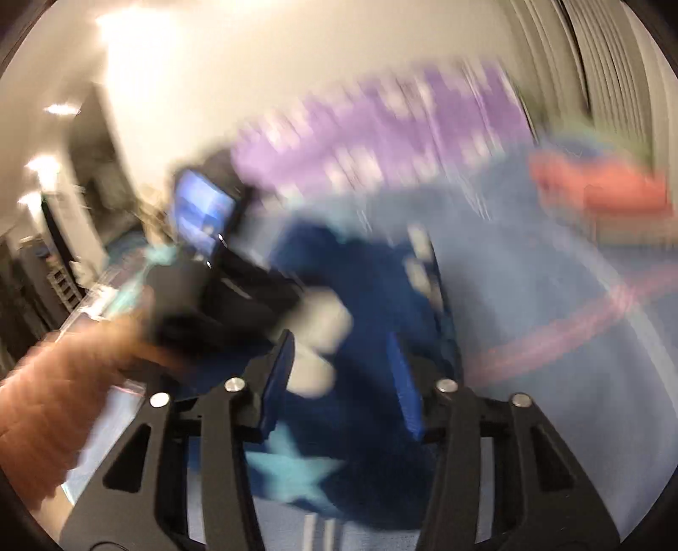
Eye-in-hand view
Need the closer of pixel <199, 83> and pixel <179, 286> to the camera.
pixel <179, 286>
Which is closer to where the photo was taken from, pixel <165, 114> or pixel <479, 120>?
pixel <479, 120>
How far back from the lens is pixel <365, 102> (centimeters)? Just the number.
101.6
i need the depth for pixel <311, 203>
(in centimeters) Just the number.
90.3
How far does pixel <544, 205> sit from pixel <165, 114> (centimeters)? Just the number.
201.9
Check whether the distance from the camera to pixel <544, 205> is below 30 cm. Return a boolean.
false
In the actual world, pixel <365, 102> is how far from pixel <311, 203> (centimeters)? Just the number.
58.3
